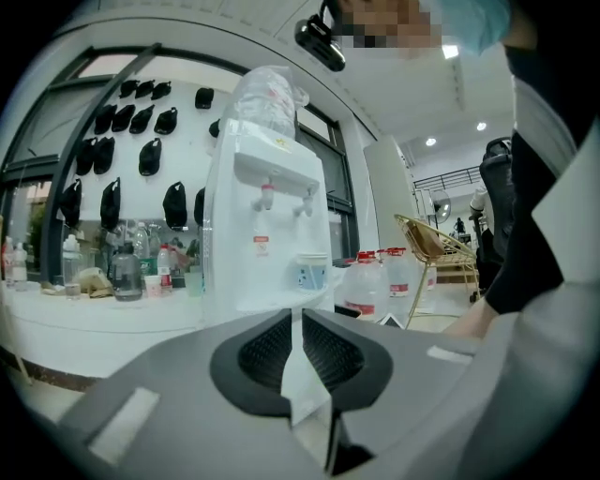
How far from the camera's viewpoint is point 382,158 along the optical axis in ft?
4.594

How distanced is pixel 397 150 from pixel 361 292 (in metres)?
1.606

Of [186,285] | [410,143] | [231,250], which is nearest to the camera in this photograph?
[231,250]

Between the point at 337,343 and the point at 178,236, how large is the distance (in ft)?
3.083

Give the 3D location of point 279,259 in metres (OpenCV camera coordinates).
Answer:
(-0.044, 0.044, 0.311)

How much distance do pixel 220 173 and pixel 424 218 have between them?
252.5 centimetres

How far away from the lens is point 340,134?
6.012 ft

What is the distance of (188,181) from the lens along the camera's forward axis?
0.698 meters

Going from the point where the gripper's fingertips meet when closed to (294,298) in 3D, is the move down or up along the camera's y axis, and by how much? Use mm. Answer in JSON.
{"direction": "down", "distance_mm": 64}

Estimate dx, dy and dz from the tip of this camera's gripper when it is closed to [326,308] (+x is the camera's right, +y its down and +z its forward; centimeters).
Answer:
(6.4, 13.4, 24.3)

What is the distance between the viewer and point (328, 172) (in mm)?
1519

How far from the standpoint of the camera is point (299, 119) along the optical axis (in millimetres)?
1412

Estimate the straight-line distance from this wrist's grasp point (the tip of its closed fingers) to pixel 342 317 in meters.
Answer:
0.032

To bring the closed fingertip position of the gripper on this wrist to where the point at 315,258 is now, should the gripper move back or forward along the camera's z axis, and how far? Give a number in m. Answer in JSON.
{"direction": "forward", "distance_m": 0.176}

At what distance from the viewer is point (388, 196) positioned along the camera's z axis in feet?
4.528

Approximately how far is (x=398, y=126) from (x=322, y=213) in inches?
136.63

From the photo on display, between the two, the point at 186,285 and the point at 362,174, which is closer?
the point at 186,285

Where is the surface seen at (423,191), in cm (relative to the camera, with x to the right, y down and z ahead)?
(190.1, -73.5, 170.2)

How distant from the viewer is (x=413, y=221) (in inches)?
24.40

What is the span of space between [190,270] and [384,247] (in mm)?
1741

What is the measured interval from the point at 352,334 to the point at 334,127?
2671 mm

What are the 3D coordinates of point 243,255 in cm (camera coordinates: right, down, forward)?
(-10.8, 3.1, 26.0)

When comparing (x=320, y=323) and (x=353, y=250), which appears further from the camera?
(x=353, y=250)

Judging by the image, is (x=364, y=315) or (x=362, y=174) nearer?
(x=364, y=315)

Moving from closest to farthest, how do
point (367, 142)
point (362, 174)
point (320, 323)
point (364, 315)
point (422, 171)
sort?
point (320, 323) < point (364, 315) < point (362, 174) < point (367, 142) < point (422, 171)

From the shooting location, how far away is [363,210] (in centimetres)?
161.7

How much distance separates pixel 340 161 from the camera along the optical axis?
5.726 feet
